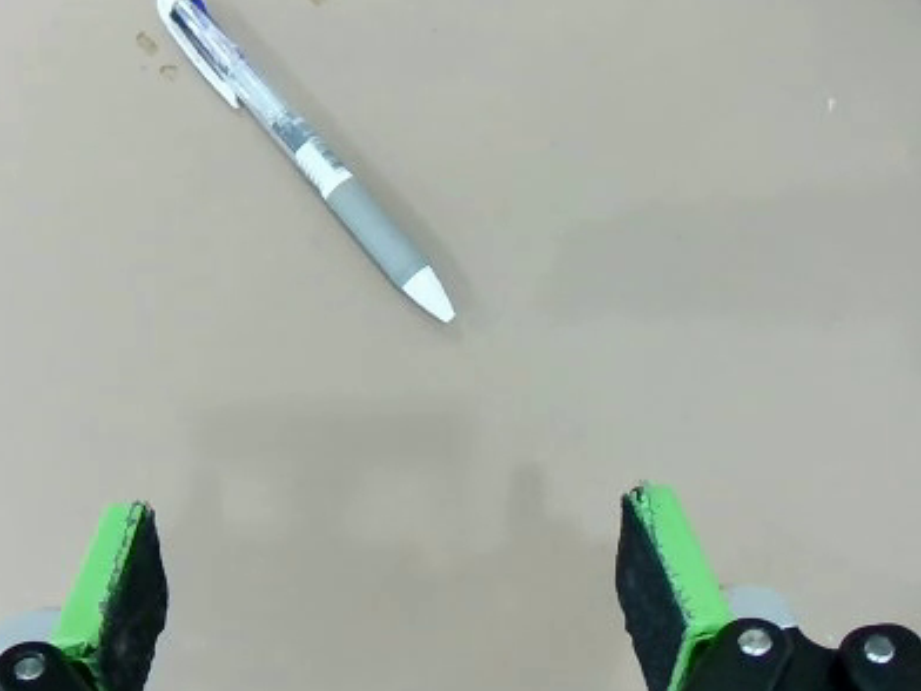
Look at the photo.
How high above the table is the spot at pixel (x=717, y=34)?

0 millimetres

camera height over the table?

242 millimetres

